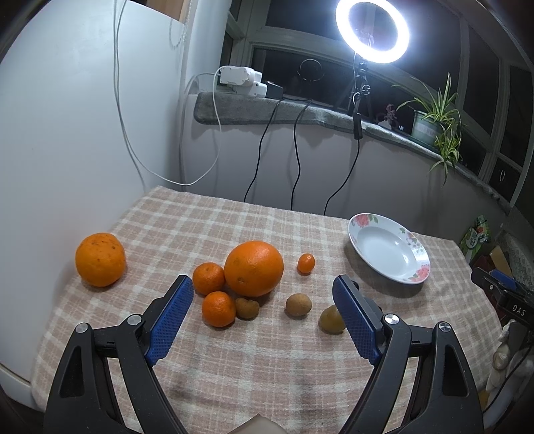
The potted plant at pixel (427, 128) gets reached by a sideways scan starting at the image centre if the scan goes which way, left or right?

right

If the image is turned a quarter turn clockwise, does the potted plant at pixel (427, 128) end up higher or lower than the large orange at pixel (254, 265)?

lower

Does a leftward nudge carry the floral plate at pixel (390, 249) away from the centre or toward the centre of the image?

toward the centre

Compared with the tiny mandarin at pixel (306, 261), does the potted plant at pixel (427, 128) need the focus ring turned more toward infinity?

yes

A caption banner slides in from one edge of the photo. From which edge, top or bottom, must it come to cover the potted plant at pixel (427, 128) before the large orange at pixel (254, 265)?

top

